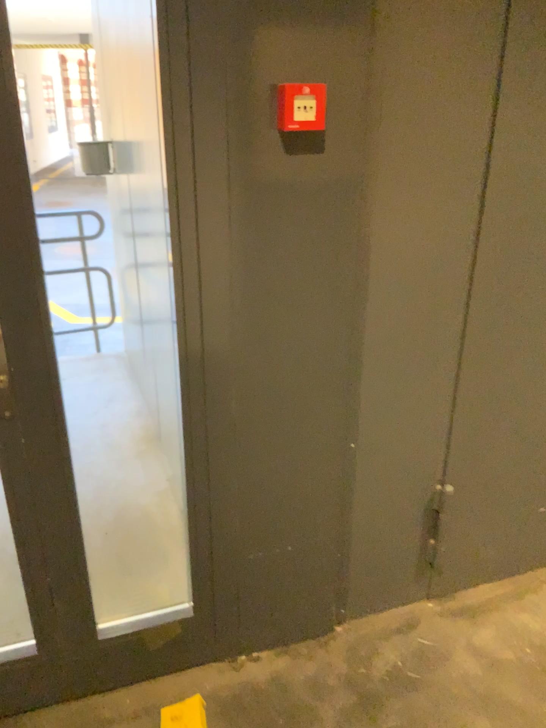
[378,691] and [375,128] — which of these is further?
[378,691]

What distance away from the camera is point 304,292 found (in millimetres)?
1422

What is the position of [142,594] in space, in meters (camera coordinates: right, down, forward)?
(-0.43, 0.79, 2.02)

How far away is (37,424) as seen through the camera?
134cm

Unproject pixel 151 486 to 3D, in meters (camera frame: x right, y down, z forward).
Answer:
(-0.51, 0.55, 2.58)

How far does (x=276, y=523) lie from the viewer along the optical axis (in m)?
1.66

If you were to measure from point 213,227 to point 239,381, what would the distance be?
372 millimetres

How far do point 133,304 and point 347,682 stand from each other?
2.51 meters

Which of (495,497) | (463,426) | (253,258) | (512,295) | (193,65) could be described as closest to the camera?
(193,65)

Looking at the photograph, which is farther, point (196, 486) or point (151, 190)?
point (151, 190)

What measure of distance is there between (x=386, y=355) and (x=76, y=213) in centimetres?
245

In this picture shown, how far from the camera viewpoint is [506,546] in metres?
2.06

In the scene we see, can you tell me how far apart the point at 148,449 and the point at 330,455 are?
1426 mm

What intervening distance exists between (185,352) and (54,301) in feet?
8.07

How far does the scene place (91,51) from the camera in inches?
124

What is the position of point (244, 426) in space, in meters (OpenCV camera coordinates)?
(-0.07, 0.17, 1.51)

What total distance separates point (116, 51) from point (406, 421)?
255 centimetres

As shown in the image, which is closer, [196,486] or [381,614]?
[196,486]

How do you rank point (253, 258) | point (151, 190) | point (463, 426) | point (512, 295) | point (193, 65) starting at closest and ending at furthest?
point (193, 65) < point (253, 258) < point (512, 295) < point (463, 426) < point (151, 190)

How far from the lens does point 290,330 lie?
4.74 ft

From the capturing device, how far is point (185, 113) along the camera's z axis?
46.8 inches

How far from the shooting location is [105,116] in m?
3.27

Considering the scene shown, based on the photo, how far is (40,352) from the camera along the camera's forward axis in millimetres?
1297
